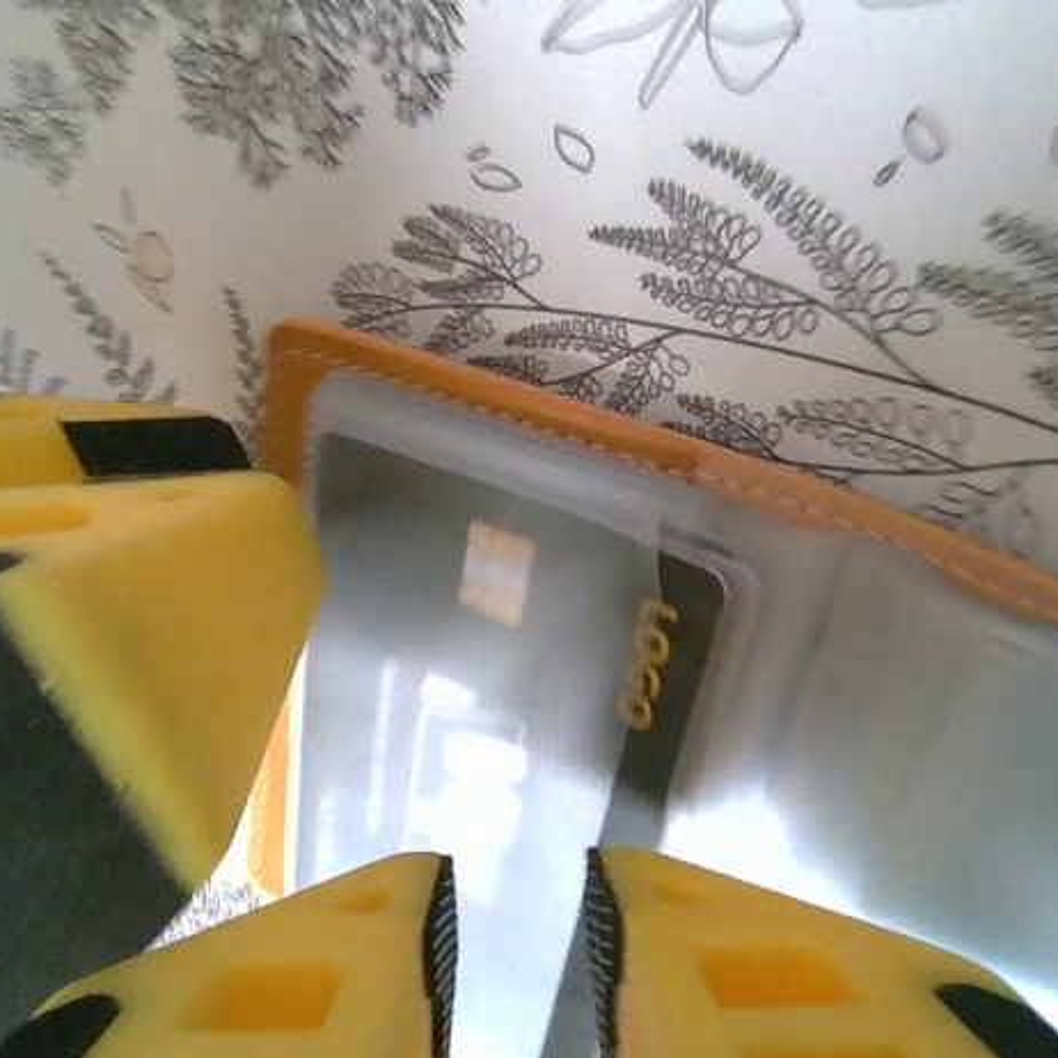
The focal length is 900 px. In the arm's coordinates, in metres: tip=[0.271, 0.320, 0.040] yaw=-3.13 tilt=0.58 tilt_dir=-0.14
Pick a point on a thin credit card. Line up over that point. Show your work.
Thin credit card: at (507, 662)
Spot straight below the gripper: (593, 809)
Offset right in the image ≈ -0.012 m
Offset up in the image ≈ 0.016 m
Image right, in the arm's axes = (cos(yaw), sin(yaw)) = (cos(-3.13), sin(-3.13)) = (-1.000, -0.012)
Image up, in the arm's axes = (-sin(yaw), cos(yaw)) = (0.012, -1.000)
Move = offset right * image right + offset up * image up = -0.012 * (-1.000, -0.012) + 0.016 * (0.012, -1.000) = (0.012, -0.016) m
Goal = tip + move = (0.271, 0.320) + (0.012, -0.016) = (0.283, 0.304) m
Length of the move = sqrt(0.012^2 + (-0.016)^2) = 0.02000 m
Lined up before the move (within 0.02 m)? 0.02000 >= 0.02, so no
